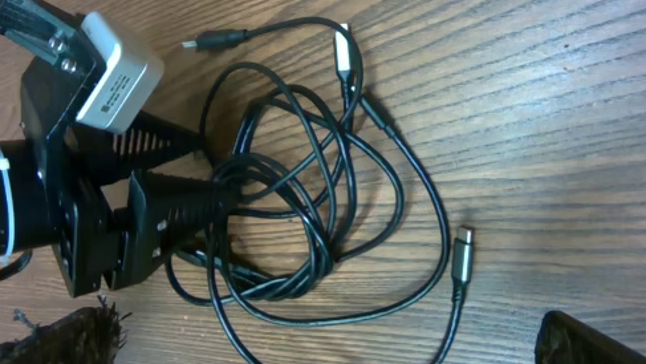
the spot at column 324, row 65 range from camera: 264 mm
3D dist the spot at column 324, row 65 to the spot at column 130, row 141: 132 mm
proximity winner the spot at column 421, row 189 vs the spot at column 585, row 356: the spot at column 585, row 356
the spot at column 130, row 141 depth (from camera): 276 mm
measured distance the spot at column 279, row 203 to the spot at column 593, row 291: 183 mm
